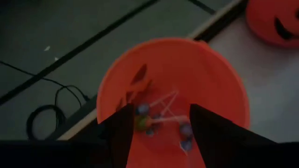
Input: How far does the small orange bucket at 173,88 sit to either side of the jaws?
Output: 2.5 cm right
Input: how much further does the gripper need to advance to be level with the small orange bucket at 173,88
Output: 12.9 cm
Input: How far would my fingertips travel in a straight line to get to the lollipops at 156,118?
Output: 13.6 cm
